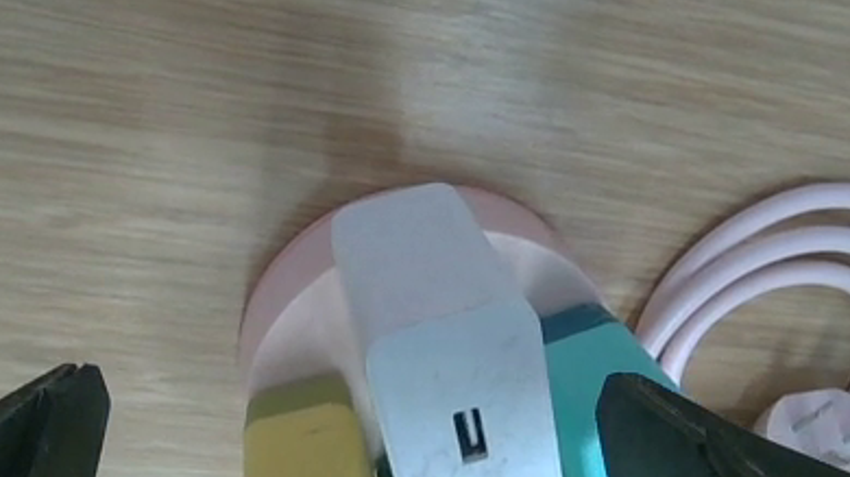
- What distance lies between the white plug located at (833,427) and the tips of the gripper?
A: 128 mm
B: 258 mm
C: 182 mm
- C
